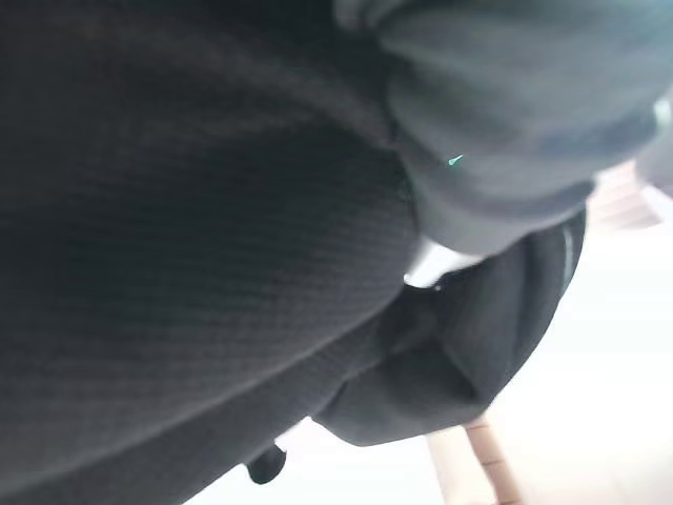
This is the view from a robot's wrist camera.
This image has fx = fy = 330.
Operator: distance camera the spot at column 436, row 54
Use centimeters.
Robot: Its depth is about 6.1 centimeters.
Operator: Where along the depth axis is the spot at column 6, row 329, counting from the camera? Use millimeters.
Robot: Maybe 67 millimeters.
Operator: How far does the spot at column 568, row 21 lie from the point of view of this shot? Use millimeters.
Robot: About 45 millimeters from the camera.
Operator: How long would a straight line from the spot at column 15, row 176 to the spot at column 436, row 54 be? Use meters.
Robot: 0.095 meters
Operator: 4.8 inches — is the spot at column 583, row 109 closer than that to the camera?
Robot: Yep
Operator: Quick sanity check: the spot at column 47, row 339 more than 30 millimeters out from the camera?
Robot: Yep
